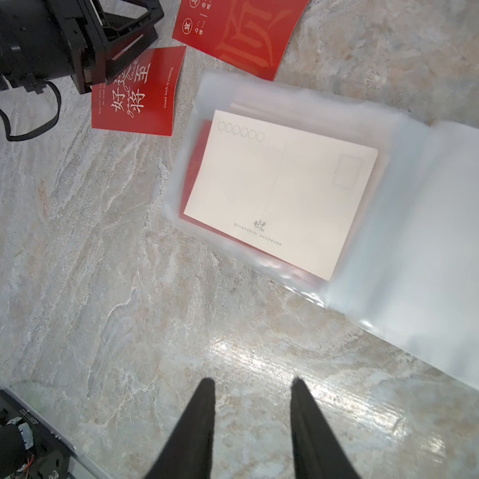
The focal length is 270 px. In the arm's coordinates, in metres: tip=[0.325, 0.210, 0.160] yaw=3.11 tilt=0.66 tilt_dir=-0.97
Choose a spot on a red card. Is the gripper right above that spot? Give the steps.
Red card: pixel (131, 103)
Spot straight below the gripper: (330, 311)
Offset right in the picture ≈ -0.234 m
Offset up in the picture ≈ 0.216 m
Picture right, in the arm's axes = (cos(yaw), sin(yaw)) = (cos(3.11), sin(3.11)) = (-1.000, 0.032)
Picture up, in the arm's axes = (-sin(yaw), cos(yaw)) = (-0.032, -1.000)
Move = offset right · picture right + offset up · picture up = -0.234 · (-1.000, 0.032) + 0.216 · (-0.032, -1.000) = (0.227, -0.223) m
New position = tip + move = (0.325, 0.210) + (0.227, -0.223) = (0.552, -0.013) m
Length of the move = √(0.227² + (-0.223)²) = 0.318 m
Lined up (within 0.02 m)? 0.318 ≥ 0.02, so no
